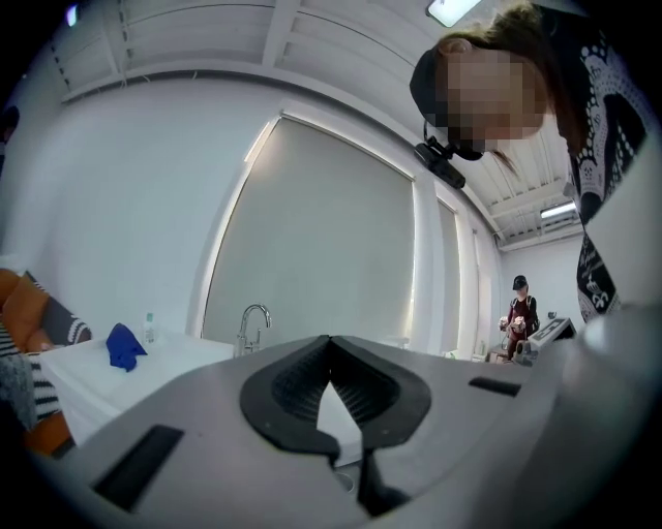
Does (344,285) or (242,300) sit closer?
(242,300)

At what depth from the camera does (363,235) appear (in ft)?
3.87

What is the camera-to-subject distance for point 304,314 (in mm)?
904

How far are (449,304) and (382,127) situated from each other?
213.1cm

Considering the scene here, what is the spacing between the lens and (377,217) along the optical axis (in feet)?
4.17

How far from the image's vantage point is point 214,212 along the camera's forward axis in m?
0.64

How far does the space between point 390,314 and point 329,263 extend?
66.5 cm

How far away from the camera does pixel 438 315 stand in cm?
118.2

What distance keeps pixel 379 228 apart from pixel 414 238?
486mm

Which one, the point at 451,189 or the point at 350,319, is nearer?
the point at 350,319

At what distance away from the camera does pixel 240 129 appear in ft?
2.47

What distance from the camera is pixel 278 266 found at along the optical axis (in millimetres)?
893

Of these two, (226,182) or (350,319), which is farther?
(350,319)

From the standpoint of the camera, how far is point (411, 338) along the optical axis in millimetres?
1239

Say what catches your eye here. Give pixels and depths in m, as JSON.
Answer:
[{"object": "chrome faucet", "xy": [243, 321], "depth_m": 0.555}]

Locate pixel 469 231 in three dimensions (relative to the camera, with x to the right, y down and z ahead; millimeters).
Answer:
(2043, -439, 1785)

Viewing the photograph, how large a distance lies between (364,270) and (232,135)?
4.225ft

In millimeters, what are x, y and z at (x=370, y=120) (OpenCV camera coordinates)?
(434, -1440, 1225)
